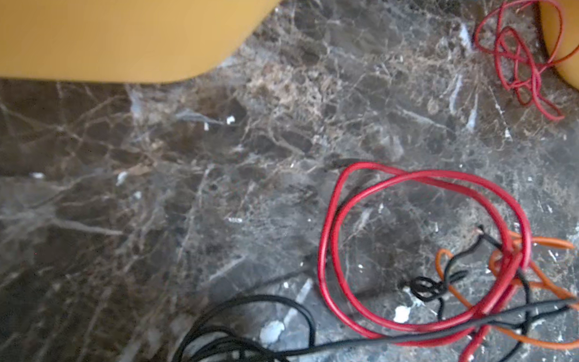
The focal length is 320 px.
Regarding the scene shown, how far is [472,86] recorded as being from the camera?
0.629 ft

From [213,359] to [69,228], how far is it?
5.6 cm

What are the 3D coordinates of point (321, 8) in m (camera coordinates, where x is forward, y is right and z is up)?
(0.142, 0.013, 0.067)

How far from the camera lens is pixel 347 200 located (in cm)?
13.4

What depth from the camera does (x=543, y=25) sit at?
9.39 inches

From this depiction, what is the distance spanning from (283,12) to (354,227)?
8.5 centimetres

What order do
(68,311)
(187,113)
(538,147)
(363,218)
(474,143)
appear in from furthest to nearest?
1. (538,147)
2. (474,143)
3. (363,218)
4. (187,113)
5. (68,311)

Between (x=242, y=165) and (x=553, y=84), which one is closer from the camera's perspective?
(x=242, y=165)

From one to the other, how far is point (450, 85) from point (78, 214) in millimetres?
181

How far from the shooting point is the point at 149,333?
0.289 ft

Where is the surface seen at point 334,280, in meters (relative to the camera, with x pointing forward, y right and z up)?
(0.125, 0.017, -0.036)

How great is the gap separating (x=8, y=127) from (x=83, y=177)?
0.02 metres

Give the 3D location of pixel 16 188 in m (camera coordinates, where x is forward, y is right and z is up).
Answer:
(0.077, -0.071, -0.002)

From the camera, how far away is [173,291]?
0.306 feet

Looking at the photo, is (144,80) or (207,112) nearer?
(144,80)

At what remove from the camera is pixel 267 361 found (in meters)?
0.10

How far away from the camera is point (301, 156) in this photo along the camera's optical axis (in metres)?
0.12

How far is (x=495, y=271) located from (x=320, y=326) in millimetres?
111

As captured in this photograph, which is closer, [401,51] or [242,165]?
[242,165]

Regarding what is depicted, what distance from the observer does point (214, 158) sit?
0.11 m

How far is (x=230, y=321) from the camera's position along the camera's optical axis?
0.331 feet

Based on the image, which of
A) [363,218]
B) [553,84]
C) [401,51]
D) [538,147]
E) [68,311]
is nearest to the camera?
[68,311]
